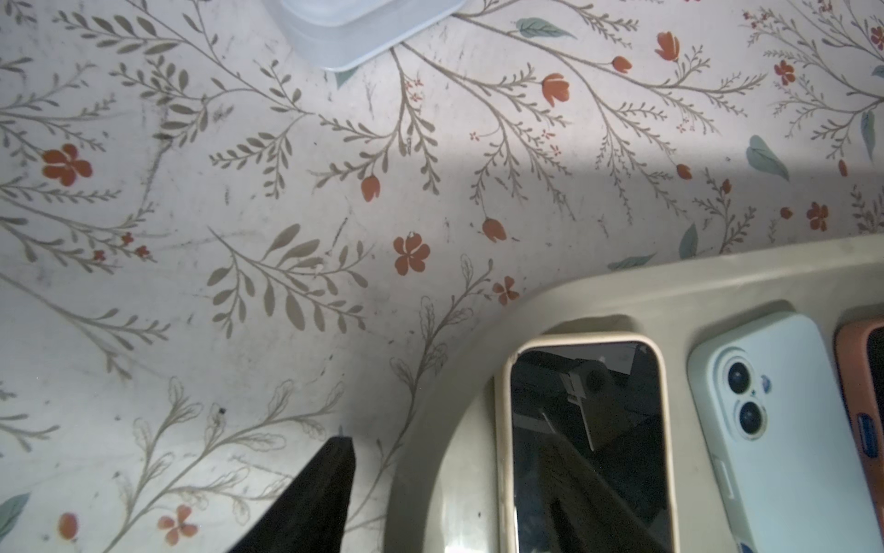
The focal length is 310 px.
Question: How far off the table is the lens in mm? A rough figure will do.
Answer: 132 millimeters

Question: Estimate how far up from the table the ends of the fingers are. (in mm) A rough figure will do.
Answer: 35 millimeters

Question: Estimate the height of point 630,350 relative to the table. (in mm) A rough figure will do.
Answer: 15 millimeters

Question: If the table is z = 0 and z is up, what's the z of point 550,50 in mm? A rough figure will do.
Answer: 0 millimeters

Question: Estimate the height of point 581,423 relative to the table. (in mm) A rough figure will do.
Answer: 15 millimeters

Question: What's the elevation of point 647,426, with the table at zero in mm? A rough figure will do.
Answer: 15 millimeters

